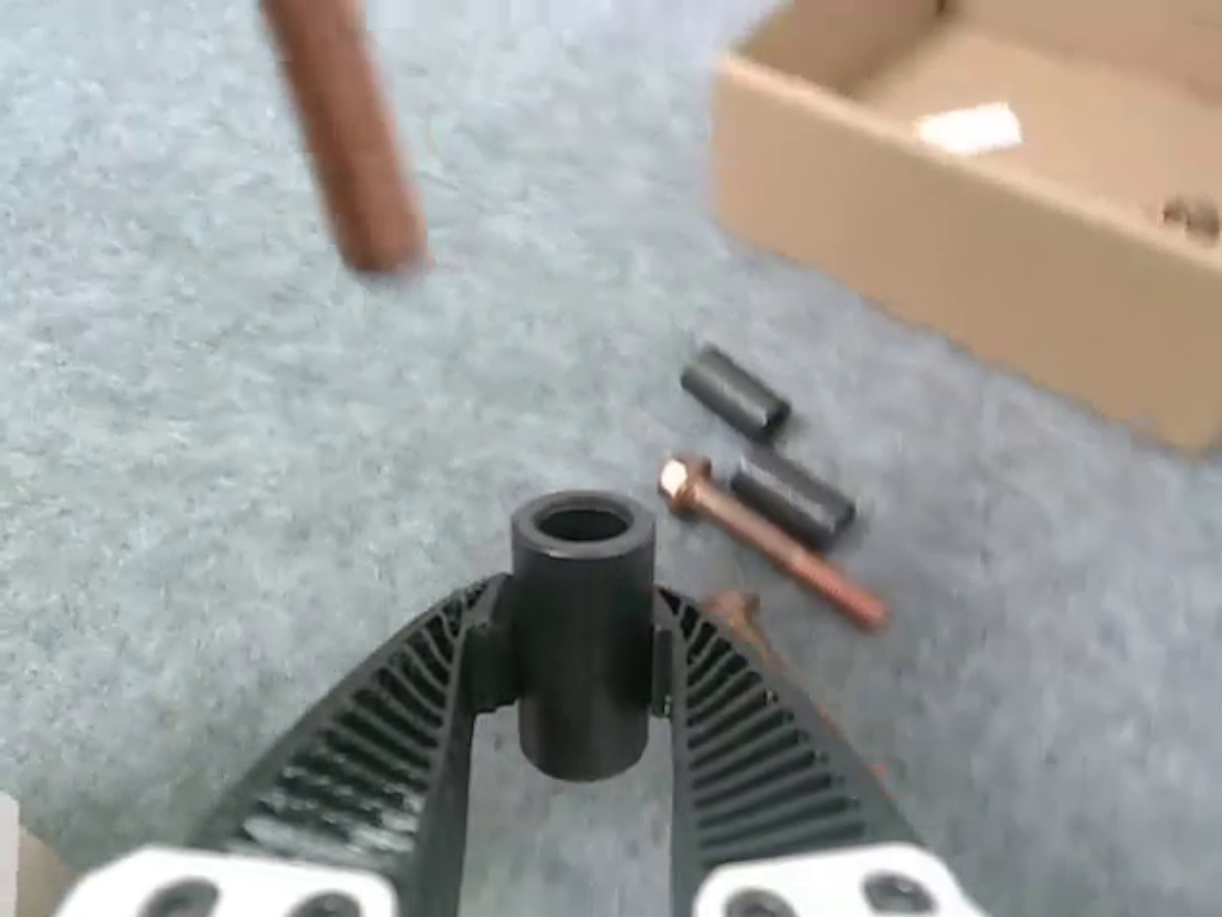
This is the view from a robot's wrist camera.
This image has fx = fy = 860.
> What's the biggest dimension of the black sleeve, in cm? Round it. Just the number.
4
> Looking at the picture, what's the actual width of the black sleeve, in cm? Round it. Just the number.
2
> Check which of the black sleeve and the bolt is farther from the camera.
bolt
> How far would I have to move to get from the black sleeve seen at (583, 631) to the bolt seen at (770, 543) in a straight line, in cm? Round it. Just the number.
15
